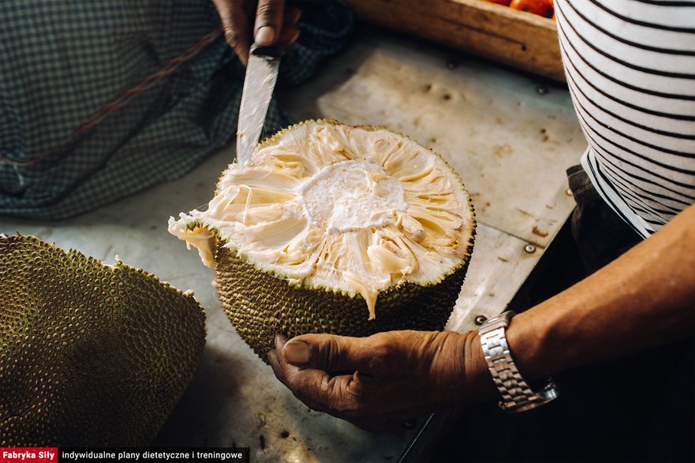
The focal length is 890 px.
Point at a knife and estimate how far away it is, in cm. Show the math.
Location: (255, 98)
Endpoints: (241, 166), (267, 47)
Apparent size = √((267 − 241)² + (166 − 47)²) = 122 px
Actual size ≈ 10.0 cm
Depth = focal length × actual size / apparent size = 890 × 10.0 / 122 = 73.0 cm
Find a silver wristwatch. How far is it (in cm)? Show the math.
Location: (509, 369)
Endpoints: (485, 321), (530, 408)
Apparent size = √((530 − 485)² + (408 − 321)²) = 98 px
Actual size ≈ 6.6 cm
Depth = focal length × actual size / apparent size = 890 × 6.6 / 98 = 59.9 cm
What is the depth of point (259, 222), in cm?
66.4
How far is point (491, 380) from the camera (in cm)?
60.6
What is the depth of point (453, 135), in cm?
95.9
